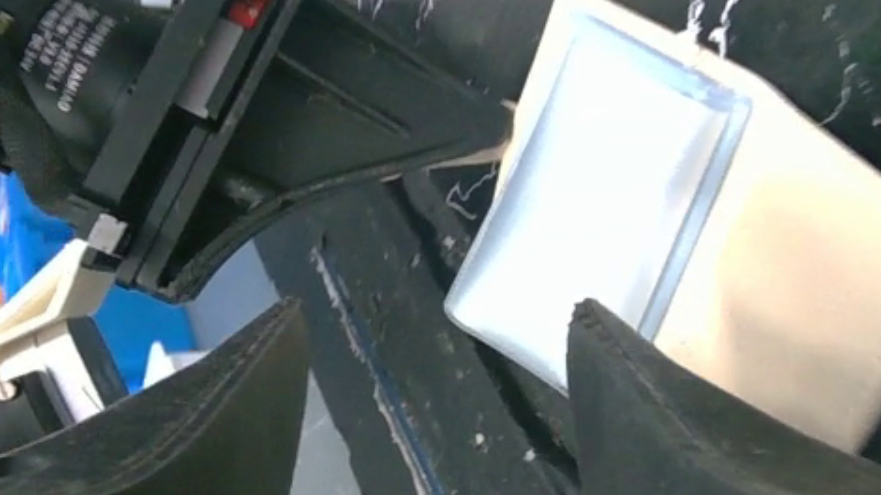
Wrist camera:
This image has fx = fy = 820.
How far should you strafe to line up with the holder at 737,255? Right 2.8 inches.
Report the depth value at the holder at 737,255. About 7.4 inches.
